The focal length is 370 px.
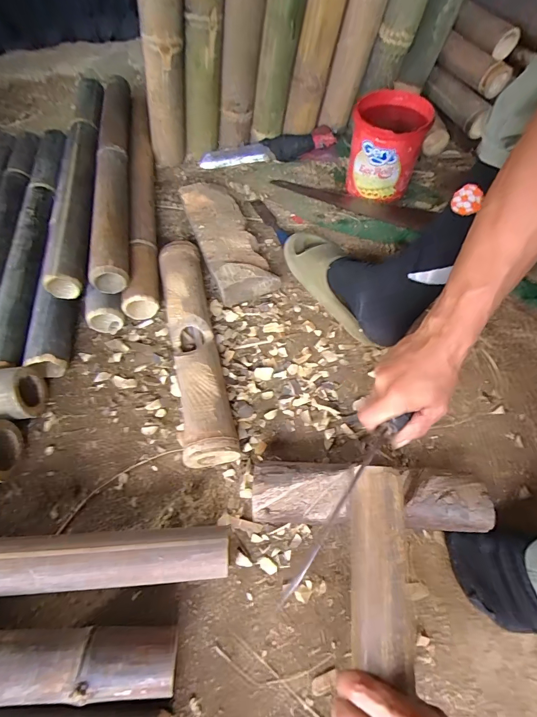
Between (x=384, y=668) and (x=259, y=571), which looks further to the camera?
(x=259, y=571)

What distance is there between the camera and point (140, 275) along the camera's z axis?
0.618m

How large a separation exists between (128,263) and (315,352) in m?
0.335

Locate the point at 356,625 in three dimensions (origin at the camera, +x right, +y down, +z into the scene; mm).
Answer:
(80, 243, 336)

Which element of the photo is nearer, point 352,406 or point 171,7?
point 352,406

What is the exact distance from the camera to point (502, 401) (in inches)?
21.32

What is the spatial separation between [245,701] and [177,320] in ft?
1.592

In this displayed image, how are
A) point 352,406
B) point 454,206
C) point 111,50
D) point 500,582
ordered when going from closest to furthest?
point 500,582, point 454,206, point 352,406, point 111,50

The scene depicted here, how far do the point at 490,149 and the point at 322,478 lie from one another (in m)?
0.432

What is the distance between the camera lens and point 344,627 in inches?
16.22

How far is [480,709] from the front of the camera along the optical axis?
37.1cm

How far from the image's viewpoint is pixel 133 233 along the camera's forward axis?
0.653 m

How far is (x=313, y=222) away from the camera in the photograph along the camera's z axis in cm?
75.5

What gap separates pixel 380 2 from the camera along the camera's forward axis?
2.371 feet

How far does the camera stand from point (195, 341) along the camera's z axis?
609mm

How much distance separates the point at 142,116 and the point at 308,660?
1.105 metres

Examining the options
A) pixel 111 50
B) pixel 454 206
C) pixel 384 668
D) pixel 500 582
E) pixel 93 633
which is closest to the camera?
pixel 384 668

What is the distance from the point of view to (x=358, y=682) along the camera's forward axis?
0.990 ft

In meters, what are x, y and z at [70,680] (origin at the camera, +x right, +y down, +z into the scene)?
(-0.184, 0.298, 0.341)

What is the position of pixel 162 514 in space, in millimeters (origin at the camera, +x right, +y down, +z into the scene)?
(-140, 207, 490)

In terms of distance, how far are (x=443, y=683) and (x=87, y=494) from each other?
472mm

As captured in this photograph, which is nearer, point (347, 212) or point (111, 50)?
point (347, 212)

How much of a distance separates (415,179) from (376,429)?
0.664 metres
